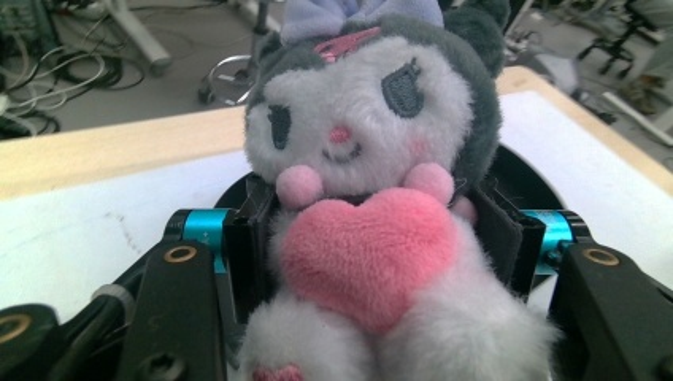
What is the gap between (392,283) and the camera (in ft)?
0.22

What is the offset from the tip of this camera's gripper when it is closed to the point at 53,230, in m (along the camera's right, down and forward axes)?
(-0.175, 0.016, 0.085)

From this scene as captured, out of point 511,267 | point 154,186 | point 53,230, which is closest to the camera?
point 511,267

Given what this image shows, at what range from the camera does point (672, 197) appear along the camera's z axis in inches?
15.98

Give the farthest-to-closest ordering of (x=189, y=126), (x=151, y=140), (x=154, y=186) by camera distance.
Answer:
1. (x=189, y=126)
2. (x=151, y=140)
3. (x=154, y=186)

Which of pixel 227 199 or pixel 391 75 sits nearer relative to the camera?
pixel 391 75

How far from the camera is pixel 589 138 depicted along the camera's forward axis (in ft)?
1.47

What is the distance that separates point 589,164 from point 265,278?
0.46 metres

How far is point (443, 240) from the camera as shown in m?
0.07

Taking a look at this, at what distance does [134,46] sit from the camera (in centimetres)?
133.4

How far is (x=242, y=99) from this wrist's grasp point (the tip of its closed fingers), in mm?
1246

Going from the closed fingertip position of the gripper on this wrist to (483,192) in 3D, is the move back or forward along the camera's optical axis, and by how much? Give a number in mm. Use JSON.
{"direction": "back", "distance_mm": 20}

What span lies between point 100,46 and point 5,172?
1362 mm

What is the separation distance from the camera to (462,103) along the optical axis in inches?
3.41

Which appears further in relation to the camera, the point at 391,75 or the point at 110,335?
the point at 391,75

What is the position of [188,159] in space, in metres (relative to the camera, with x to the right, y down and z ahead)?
(-0.118, -0.025, 0.273)

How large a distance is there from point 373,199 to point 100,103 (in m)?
1.33

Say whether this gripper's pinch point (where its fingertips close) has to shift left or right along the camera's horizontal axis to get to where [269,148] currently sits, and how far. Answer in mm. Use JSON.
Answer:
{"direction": "left", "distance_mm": 28}

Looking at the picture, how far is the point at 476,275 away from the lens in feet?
0.23

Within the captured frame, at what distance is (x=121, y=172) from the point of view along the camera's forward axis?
0.821 ft

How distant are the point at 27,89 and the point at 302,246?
4.680 feet

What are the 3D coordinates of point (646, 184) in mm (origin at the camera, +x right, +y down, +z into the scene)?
(370, -7, 408)

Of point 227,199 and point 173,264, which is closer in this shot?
point 173,264

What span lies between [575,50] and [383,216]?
3.56m

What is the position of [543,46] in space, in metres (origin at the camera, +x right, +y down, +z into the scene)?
(1.522, -1.059, 2.516)

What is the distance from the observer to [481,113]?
0.09 meters

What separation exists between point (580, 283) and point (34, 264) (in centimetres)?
24.3
